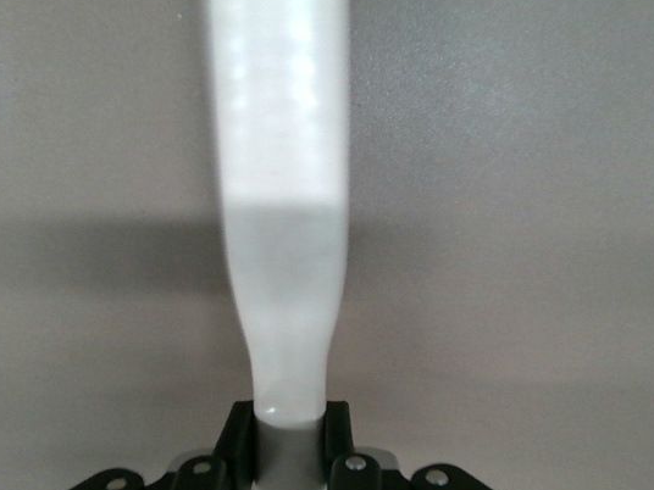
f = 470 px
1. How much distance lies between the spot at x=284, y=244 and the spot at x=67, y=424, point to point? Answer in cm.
Best guess: 14 cm.
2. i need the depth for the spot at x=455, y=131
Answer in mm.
Around 179 mm.
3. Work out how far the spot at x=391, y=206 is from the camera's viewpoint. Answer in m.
About 0.18 m from the camera.
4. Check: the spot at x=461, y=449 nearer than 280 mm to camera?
yes
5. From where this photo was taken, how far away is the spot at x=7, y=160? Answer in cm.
Depth: 19 cm.
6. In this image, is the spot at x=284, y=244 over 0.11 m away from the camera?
yes
